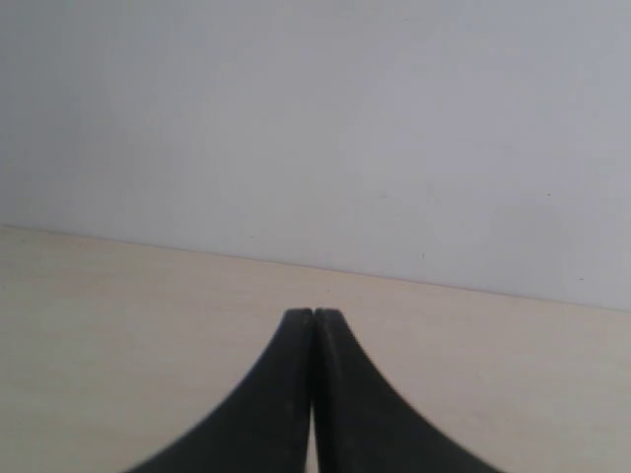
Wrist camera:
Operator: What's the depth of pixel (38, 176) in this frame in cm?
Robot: 66.1 centimetres.
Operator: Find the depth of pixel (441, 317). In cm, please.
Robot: 64.0 centimetres.
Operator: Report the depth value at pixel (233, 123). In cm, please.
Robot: 64.2 centimetres.
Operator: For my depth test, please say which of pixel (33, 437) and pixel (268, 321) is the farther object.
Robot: Pixel (268, 321).
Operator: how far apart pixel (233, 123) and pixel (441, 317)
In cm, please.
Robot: 37.5 centimetres.
